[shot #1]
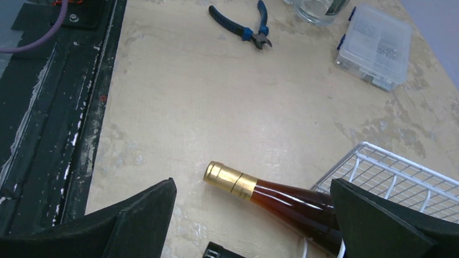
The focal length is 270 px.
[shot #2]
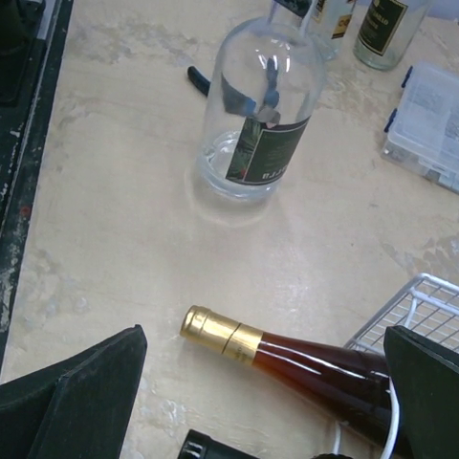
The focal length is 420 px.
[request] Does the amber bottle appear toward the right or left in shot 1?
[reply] right
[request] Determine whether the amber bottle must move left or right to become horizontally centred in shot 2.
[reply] left
